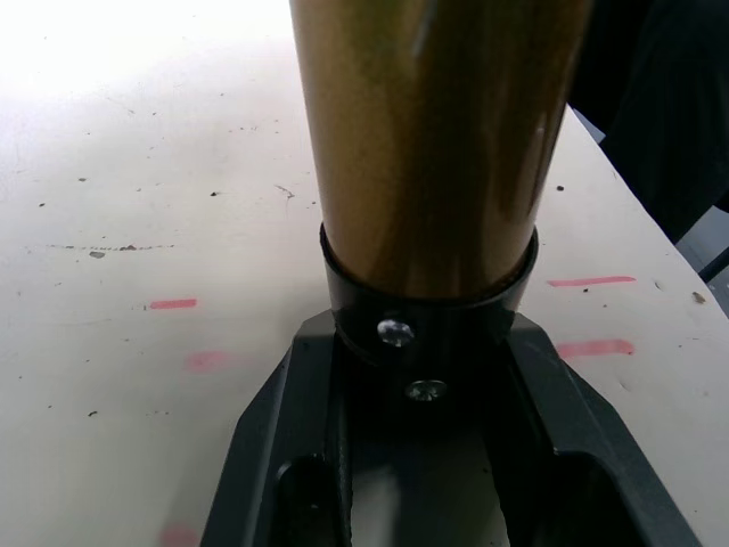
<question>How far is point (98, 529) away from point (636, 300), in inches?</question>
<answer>4.9</answer>
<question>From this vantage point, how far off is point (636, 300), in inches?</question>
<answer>4.3</answer>
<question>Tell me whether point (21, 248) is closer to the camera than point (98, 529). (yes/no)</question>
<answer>no</answer>
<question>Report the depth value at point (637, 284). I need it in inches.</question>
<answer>4.5</answer>
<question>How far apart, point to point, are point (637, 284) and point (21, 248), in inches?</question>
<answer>6.5</answer>
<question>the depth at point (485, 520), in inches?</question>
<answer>3.0</answer>
